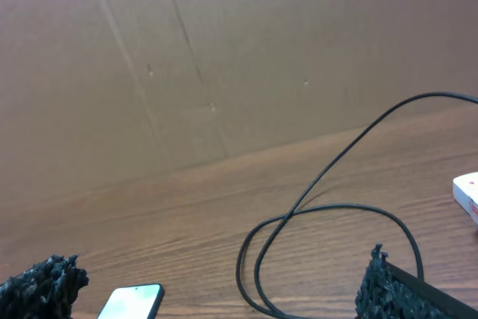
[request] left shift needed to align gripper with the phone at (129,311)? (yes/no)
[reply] Yes.
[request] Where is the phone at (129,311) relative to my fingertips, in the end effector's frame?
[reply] 0.107 m left, then 0.225 m down, then 0.167 m forward.
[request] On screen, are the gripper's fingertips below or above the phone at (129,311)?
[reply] Above.
